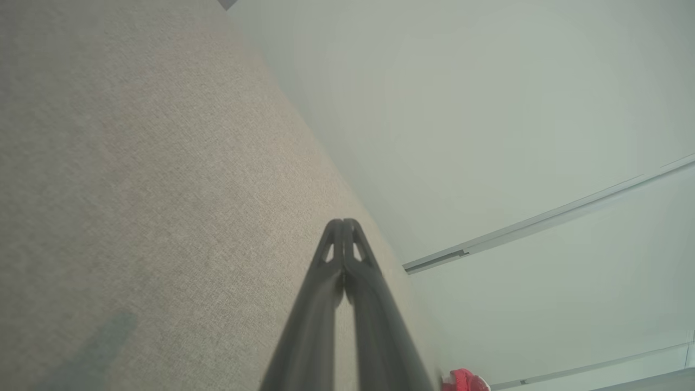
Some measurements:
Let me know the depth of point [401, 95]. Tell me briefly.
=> 706 millimetres from the camera.
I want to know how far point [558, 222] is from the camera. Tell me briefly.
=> I'd estimate 824 millimetres.
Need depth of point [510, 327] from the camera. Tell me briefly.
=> 1091 millimetres from the camera.
